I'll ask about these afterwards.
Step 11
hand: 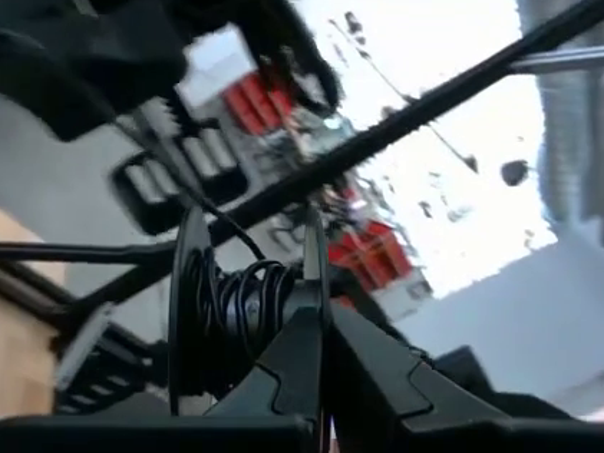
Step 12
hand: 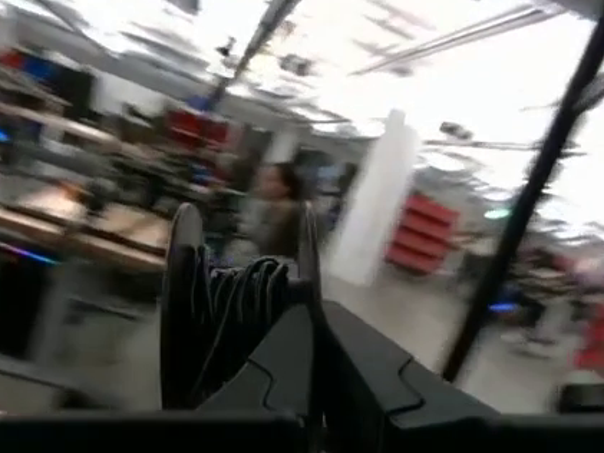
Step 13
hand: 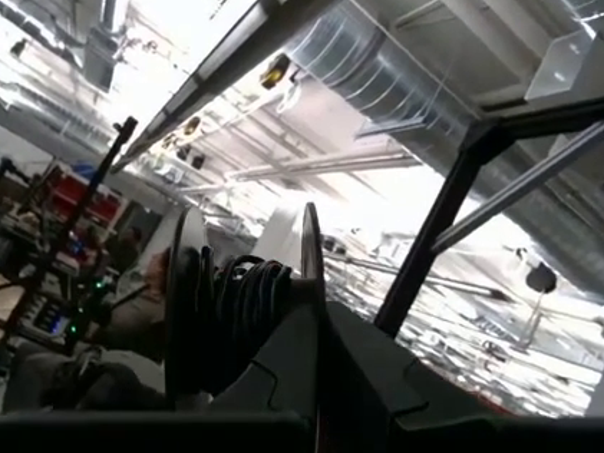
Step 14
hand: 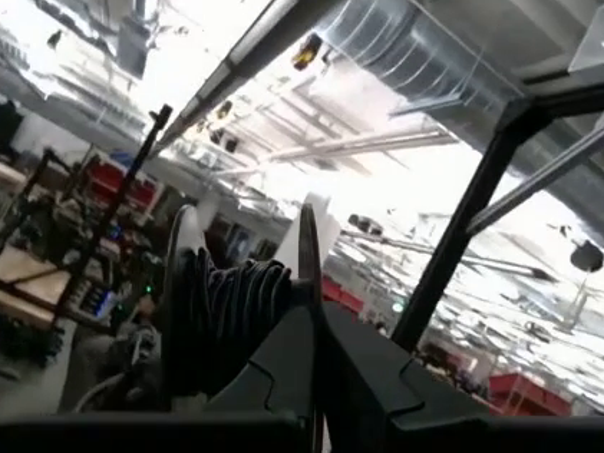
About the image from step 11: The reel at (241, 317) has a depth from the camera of 11.4 cm.
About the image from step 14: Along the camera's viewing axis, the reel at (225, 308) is 12.0 cm out.
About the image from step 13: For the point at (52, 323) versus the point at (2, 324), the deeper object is the point at (52, 323).
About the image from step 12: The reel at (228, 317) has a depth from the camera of 11.7 cm.
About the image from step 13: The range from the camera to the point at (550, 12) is 221.7 cm.
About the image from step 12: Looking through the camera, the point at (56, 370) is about 222.0 cm away.
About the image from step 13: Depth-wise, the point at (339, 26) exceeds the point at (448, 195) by 180.5 cm.
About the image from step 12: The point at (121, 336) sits 280.2 cm from the camera.
